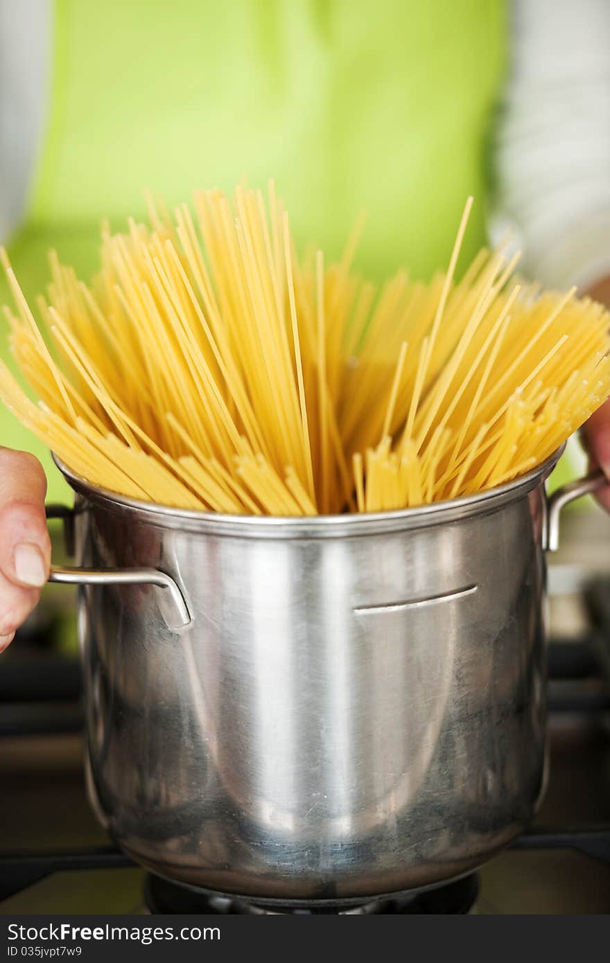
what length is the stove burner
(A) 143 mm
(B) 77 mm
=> (A) 143 mm
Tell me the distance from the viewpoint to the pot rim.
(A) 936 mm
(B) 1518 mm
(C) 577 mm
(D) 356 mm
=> (C) 577 mm
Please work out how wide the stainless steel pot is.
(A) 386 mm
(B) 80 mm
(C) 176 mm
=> (C) 176 mm
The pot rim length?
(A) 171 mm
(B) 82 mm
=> (A) 171 mm
